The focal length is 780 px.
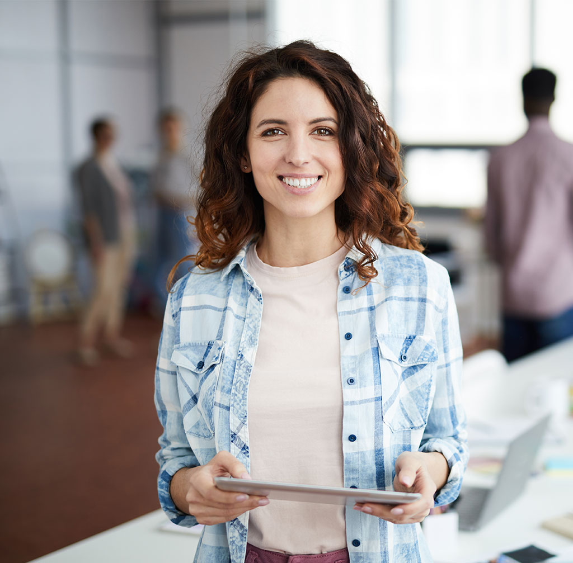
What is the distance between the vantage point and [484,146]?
22.6 ft

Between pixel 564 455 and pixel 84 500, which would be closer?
pixel 564 455

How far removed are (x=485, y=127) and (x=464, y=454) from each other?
615 cm

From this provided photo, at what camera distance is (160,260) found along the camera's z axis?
26.9 feet

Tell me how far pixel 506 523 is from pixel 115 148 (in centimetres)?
713

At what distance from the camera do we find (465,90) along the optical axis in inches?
278

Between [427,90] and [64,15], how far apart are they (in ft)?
12.1

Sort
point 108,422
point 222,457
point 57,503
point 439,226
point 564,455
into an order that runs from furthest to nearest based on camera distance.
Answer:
point 439,226 → point 108,422 → point 57,503 → point 564,455 → point 222,457

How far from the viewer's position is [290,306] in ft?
4.34

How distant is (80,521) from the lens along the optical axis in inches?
132

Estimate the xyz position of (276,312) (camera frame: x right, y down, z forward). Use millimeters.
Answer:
(-18, 52, 1325)

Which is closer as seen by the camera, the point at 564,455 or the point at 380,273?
the point at 380,273

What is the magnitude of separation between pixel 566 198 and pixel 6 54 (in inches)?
230

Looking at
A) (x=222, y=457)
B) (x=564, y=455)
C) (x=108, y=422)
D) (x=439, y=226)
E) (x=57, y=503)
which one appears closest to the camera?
(x=222, y=457)

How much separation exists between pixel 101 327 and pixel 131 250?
3.29 ft

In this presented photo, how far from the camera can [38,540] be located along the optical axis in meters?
3.18

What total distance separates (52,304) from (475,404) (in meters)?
5.96

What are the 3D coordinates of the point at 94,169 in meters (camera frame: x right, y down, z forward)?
(-1.46, -0.85, 5.93)

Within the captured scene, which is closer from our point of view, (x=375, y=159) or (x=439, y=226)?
(x=375, y=159)

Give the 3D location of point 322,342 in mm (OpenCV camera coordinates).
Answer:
(58, 101, 1277)

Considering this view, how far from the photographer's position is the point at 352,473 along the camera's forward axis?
4.02 ft

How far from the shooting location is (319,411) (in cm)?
124

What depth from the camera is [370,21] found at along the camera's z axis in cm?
737
